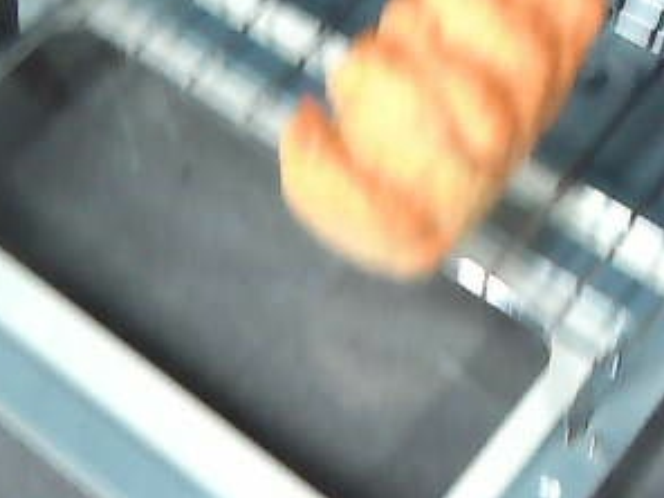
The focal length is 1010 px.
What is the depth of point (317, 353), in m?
0.367
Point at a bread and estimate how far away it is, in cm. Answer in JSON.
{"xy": [445, 95], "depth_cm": 26.0}
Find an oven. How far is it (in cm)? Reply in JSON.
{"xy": [241, 353], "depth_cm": 36.8}
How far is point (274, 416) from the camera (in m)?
0.358
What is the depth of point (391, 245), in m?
0.258
